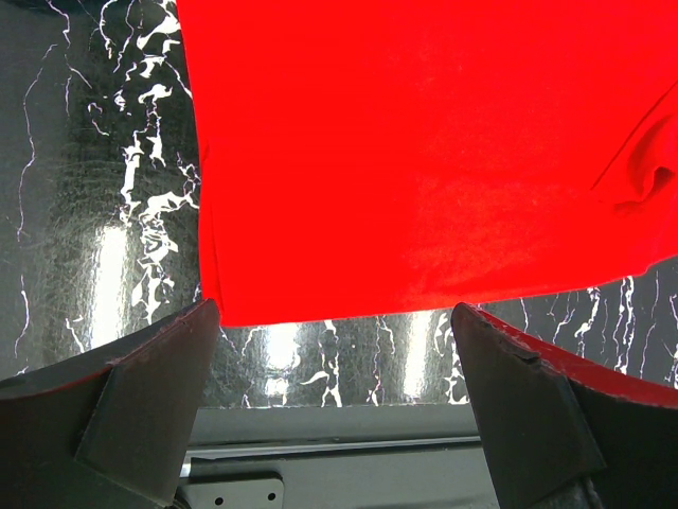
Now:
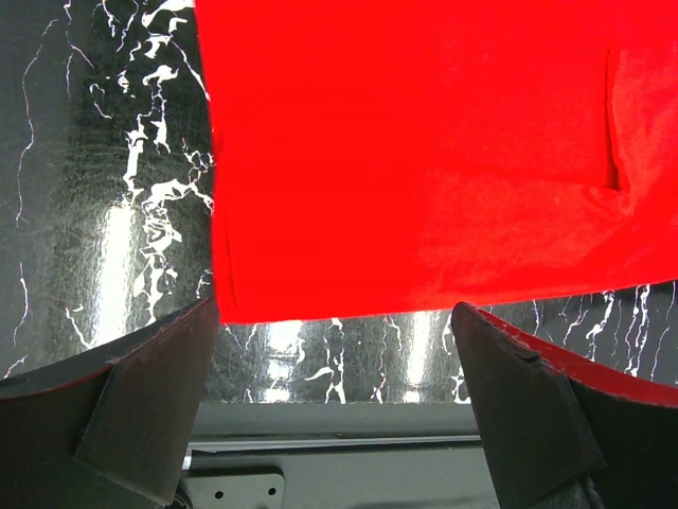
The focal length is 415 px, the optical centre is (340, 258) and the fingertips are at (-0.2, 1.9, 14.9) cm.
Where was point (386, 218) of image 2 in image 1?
[370, 223]
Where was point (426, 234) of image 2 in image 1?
[410, 237]
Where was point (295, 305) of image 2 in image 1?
[284, 306]
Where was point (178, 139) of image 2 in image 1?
[173, 153]
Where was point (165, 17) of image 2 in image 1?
[159, 39]
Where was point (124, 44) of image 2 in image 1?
[120, 65]
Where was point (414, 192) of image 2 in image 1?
[397, 196]
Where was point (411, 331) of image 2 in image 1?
[403, 333]
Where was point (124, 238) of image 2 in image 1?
[122, 249]
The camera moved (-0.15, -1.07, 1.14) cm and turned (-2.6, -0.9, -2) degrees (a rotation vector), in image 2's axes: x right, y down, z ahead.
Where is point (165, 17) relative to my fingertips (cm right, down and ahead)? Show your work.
In image 1: (159, 39)
Lens distortion: small
Corrected for the turn = (159, 39) rotated by (2.6, 0.9, 2) degrees = (170, 10)
Parallax in y = 10 - 17 = -7 px, too small to triangulate
Depth by eye ≈ 27.2 cm
Right of the camera ≈ -11.6 cm
Down from the camera ≈ -16.0 cm
Offset = (right, down, depth) - fingertips = (-11.6, -16.0, 27.2) - (-0.2, 1.9, 14.9) = (-11.4, -17.9, 12.3) cm
If I closed now, would that point be between the fingertips? no
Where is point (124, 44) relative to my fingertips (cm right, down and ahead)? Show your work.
In image 1: (120, 65)
Lens distortion: small
Corrected for the turn = (120, 65) rotated by (2.6, 0.9, 2) degrees = (131, 36)
Parallax in y = 36 - 44 = -8 px, too small to triangulate
Depth by eye ≈ 26.6 cm
Right of the camera ≈ -14.1 cm
Down from the camera ≈ -14.0 cm
Offset = (right, down, depth) - fingertips = (-14.1, -14.0, 26.6) - (-0.2, 1.9, 14.9) = (-13.9, -15.9, 11.7) cm
If I closed now, would that point be between the fingertips? no
